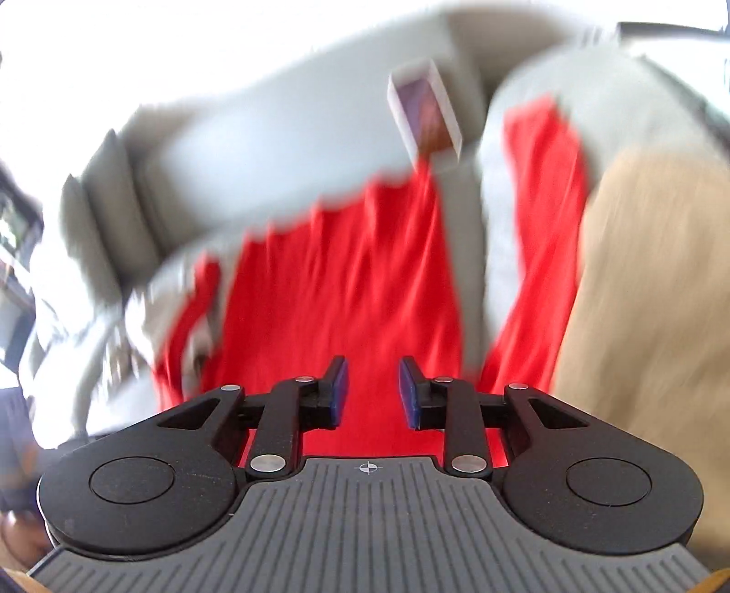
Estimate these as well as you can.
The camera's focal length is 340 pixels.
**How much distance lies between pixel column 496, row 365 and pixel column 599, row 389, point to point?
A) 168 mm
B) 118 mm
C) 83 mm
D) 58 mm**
B) 118 mm

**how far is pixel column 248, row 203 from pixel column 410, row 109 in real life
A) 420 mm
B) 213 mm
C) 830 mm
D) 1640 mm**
A) 420 mm

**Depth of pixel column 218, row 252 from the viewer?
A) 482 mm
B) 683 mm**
B) 683 mm

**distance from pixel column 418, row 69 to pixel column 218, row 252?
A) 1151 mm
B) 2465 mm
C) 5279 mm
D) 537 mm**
D) 537 mm

